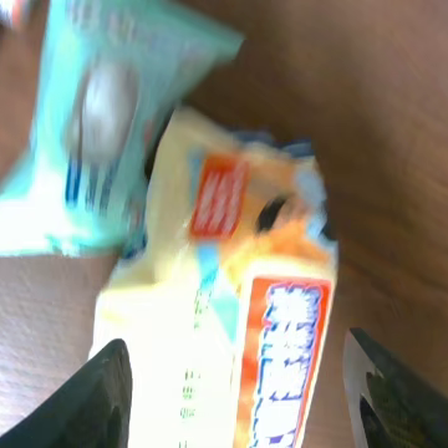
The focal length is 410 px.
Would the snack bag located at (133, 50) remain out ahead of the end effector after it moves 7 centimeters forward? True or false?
true
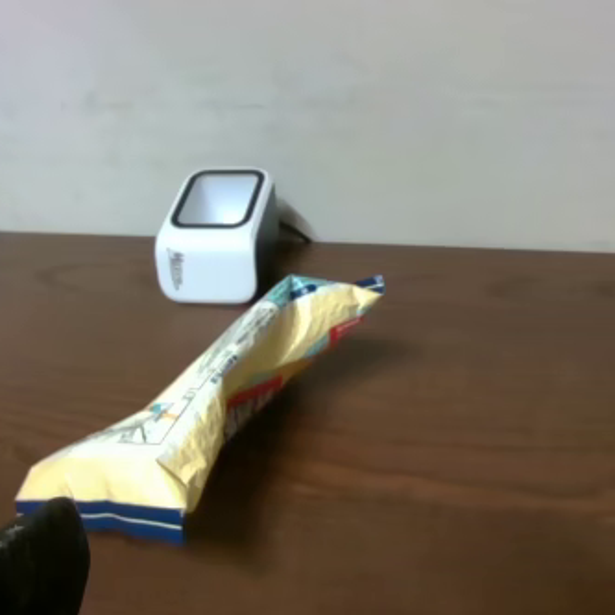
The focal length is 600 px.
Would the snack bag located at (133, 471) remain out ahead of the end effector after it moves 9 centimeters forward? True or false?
true
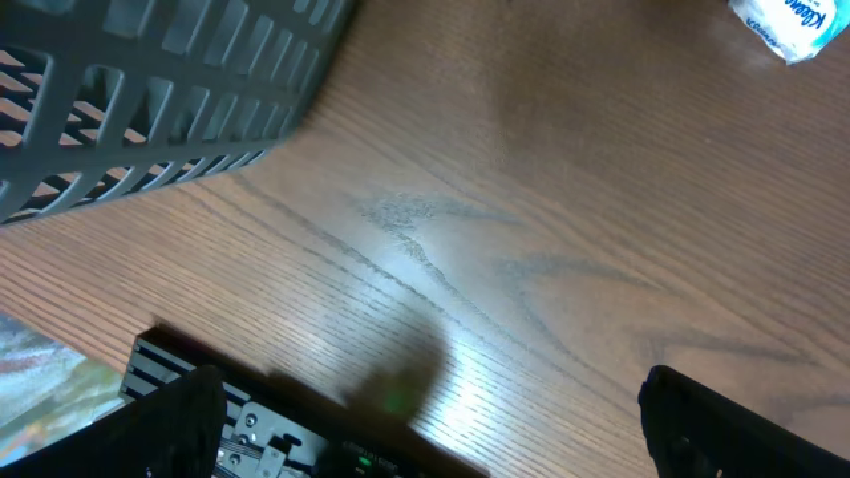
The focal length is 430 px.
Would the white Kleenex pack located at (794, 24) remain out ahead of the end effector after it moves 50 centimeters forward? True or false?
false
